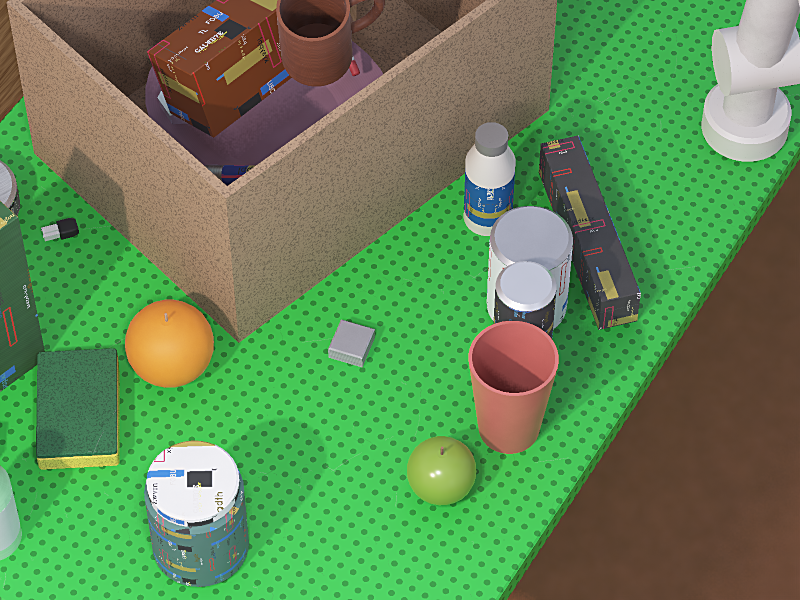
[request] Straight-line distance, the spot at pixel [186, 40] to the box at [220, 63]?
a) 0.07 m
b) 0.03 m
c) 0.02 m
d) 0.04 m
[reply] d) 0.04 m
[request] I need the actual distance from the plug at [61, 229] to the spot at pixel [225, 580], not the on-screen one.
a) 0.20 m
b) 0.40 m
[reply] b) 0.40 m
[request] How far back from the lens is the cup at [511, 370]?
a) 5.85 m
b) 2.34 m
c) 1.48 m
d) 3.70 m
[reply] b) 2.34 m
[request] Can you estimate how far the cup at [511, 370] is from the block at [351, 343]?
a) 0.10 m
b) 0.25 m
c) 0.16 m
[reply] c) 0.16 m
